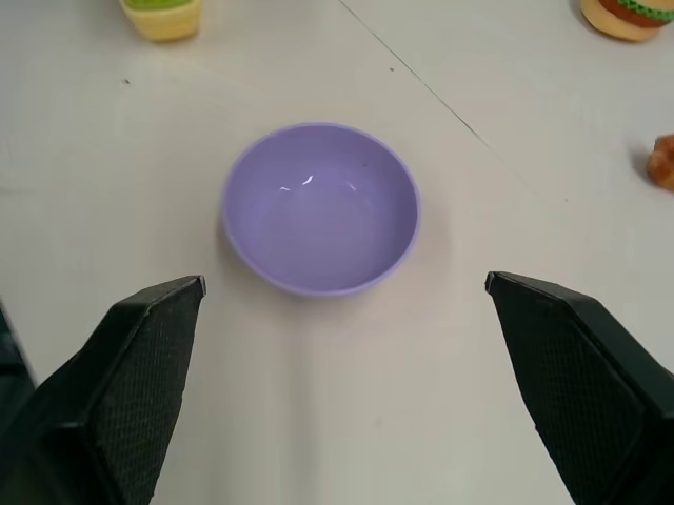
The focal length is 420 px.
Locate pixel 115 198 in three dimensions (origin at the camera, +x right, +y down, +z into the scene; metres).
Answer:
(-0.160, -0.040, 0.305)

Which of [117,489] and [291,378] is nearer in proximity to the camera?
[117,489]

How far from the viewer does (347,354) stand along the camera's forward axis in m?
0.274

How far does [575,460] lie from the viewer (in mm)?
70

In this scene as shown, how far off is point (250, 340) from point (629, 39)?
0.495m

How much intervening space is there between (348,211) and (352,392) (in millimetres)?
126

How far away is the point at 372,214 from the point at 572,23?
0.361 m

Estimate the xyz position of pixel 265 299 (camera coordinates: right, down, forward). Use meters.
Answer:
(-0.045, 0.032, 0.285)

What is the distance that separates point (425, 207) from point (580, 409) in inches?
10.70

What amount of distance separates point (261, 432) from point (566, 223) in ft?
0.925

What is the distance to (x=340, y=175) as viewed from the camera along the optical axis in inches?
12.26

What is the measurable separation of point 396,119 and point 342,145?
3.67 inches

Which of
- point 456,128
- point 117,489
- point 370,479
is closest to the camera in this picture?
point 117,489

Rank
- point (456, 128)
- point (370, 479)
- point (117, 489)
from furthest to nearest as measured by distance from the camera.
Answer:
point (456, 128) > point (370, 479) > point (117, 489)

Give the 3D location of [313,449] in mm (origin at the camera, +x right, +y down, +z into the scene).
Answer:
(-11, 120, 250)

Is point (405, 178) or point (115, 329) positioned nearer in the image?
point (115, 329)

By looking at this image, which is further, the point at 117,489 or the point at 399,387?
the point at 399,387

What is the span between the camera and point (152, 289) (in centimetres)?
9.0

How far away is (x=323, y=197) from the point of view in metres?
0.308

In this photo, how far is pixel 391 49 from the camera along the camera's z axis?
407mm

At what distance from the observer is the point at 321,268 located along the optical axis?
0.284 metres

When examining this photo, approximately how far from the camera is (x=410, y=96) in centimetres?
38.4

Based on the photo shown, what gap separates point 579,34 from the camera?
447 millimetres
